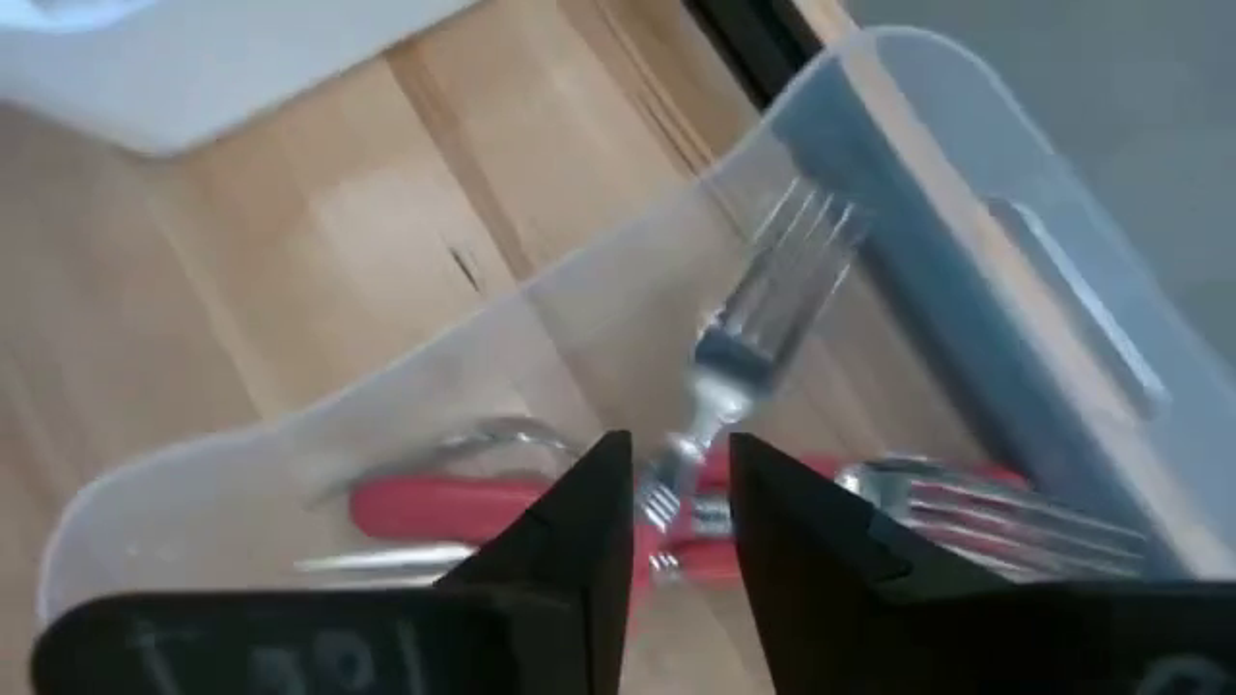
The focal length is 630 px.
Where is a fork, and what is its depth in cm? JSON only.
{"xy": [814, 230], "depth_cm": 18.8}
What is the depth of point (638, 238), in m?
0.196
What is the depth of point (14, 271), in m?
0.193
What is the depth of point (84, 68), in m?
0.153
